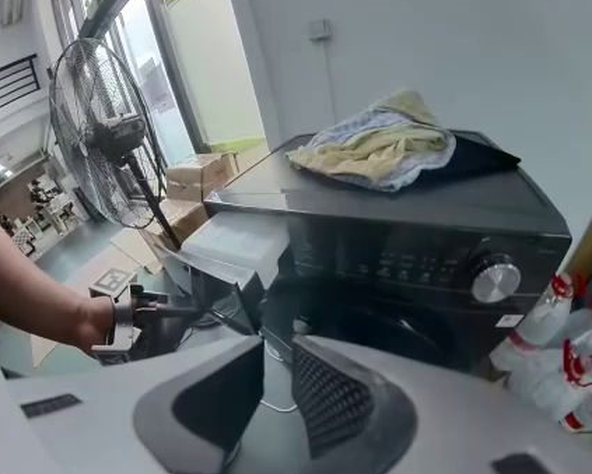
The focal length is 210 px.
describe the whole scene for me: A dark front-loading washing machine stands against a pale wall with a crumpled pile of cloth on top. To its left are a black fan and some cardboard boxes, and clear plastic bottles with red handles are on the right. A person's arm reaches in from the left holding a device, and gripper jaws show at the bottom.
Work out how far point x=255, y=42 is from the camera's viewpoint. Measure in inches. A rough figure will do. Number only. 30
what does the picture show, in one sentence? A gripper's view of a dark washing machine with cloth on top, a fan and boxes to the left, and plastic bottles to the right.
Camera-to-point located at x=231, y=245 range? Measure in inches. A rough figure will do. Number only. 13
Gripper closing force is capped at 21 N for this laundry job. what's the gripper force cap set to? 21 N
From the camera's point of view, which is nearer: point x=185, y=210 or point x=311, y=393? point x=311, y=393
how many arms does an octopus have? An octopus has eight arms.
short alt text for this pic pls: Cloth piled on a dark washing machine
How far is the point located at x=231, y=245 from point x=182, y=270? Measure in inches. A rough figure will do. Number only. 4
